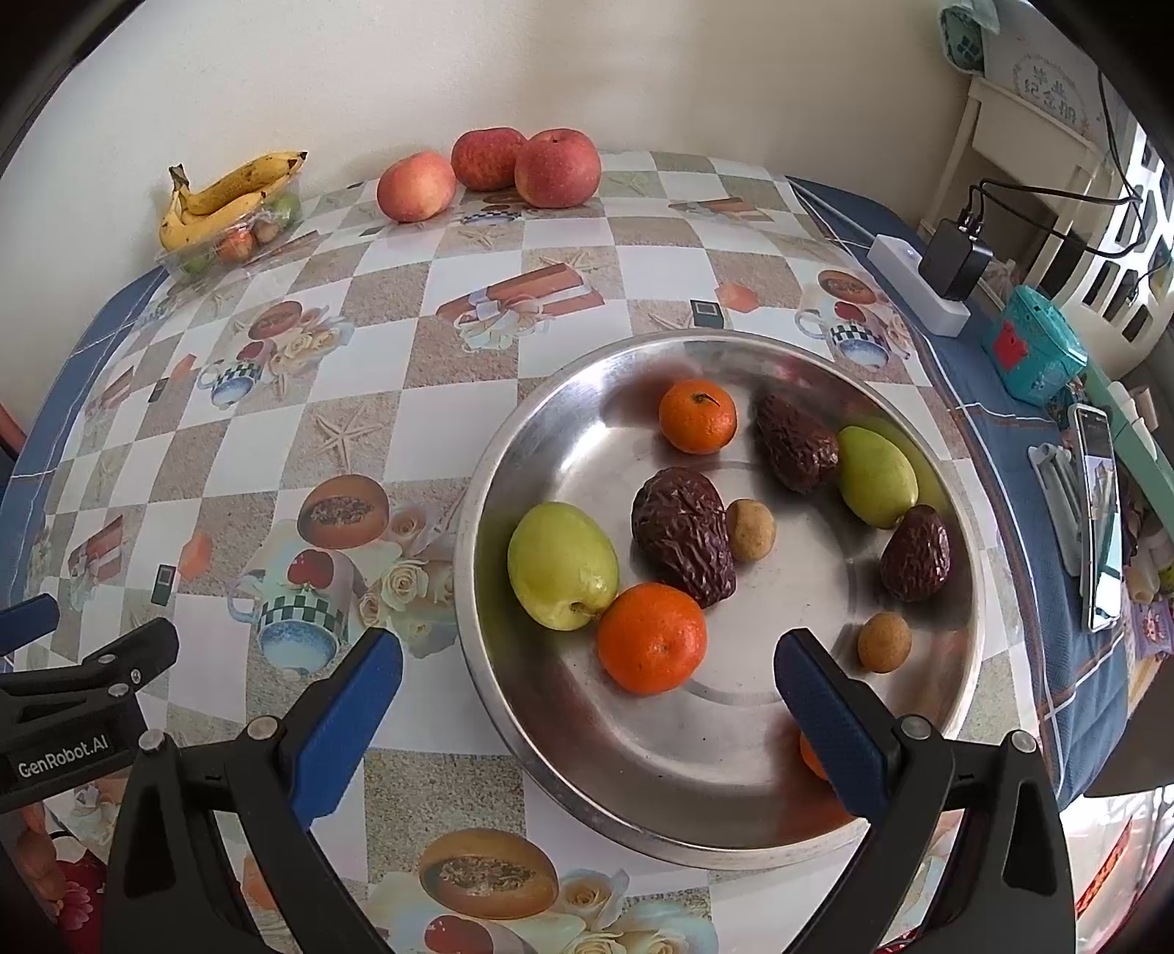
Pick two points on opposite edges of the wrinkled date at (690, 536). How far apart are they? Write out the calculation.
True size: about 3.5 cm
Edge pixels: (637, 545), (727, 530)
Apparent size = sqrt((727 - 637)^2 + (545 - 530)^2) = 91 px
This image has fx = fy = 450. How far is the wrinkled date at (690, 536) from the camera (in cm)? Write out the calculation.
Distance = focal length * true size / apparent size = 450 * 3.5 / 91 = 17.3 cm
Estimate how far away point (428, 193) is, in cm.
30.3
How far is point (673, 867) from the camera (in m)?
0.126
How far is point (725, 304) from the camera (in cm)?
26.5
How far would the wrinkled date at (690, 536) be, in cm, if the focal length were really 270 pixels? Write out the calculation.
Distance = focal length * true size / apparent size = 270 * 3.5 / 91 = 10.4 cm
